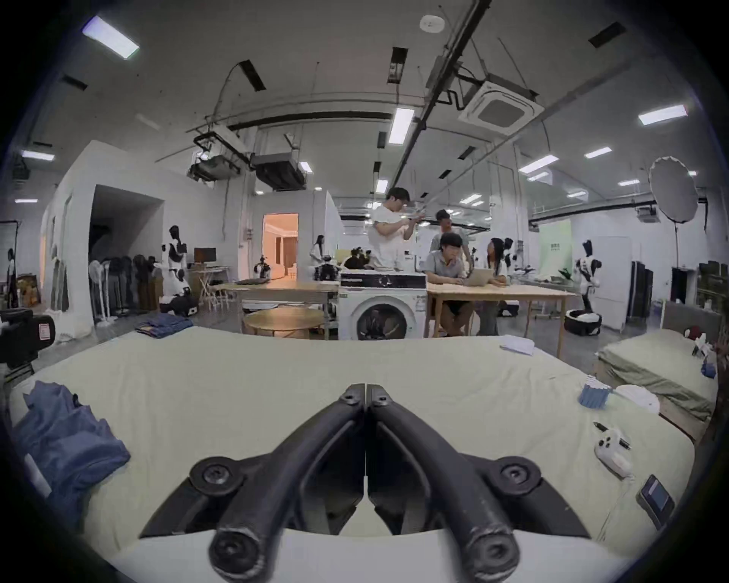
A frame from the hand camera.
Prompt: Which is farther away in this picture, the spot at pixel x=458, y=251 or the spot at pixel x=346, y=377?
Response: the spot at pixel x=458, y=251

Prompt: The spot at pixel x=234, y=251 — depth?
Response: 5.23 meters

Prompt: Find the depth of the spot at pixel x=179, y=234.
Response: 3.70 meters

